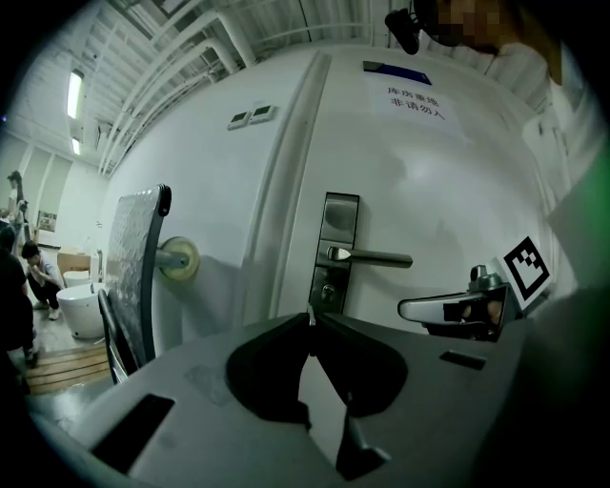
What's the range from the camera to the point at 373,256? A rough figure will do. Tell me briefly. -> Maybe 201mm.
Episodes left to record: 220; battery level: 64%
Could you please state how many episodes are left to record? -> There are 220 episodes left to record.
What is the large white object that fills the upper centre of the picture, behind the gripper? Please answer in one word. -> Door
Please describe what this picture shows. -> The picture is a fisheye view of a gripper in an indoor space with exposed ceiling pipes, facing a white surface with a metal lever and a paper bearing Chinese characters, while people are visible at the left.
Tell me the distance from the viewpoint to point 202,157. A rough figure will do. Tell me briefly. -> Somewhere near 446mm.
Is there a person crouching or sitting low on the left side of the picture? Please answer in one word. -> Yes
